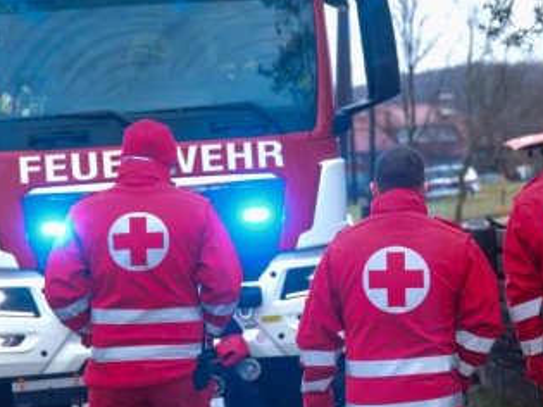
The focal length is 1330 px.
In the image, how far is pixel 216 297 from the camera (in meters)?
5.81

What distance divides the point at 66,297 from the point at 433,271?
174cm

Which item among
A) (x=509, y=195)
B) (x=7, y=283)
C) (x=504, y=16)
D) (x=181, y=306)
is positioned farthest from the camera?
(x=509, y=195)

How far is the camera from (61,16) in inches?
331

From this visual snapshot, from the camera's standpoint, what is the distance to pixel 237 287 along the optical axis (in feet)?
19.3

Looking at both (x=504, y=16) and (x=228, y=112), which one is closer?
(x=228, y=112)

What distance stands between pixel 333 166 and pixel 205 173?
83cm

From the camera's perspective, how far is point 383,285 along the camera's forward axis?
4774mm

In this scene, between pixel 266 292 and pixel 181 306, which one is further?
pixel 266 292

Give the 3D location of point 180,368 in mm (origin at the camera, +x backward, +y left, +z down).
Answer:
(-5721, 391, 705)

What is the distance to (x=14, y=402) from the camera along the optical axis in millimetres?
8379

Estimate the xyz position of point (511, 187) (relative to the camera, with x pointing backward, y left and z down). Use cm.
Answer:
(-6624, -1196, -82)

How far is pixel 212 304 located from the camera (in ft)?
19.1

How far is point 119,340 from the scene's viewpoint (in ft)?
18.7

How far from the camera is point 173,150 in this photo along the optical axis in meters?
6.05

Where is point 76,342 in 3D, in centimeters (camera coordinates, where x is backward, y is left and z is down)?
(-807, 117, 84)

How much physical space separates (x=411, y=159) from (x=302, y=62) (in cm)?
359

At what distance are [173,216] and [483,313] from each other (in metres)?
1.57

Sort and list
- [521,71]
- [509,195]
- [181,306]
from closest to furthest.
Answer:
[181,306], [521,71], [509,195]

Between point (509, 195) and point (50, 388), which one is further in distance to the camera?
point (509, 195)

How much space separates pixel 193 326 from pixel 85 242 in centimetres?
59

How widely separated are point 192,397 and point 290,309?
2452mm

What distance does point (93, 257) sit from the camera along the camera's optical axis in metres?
5.75
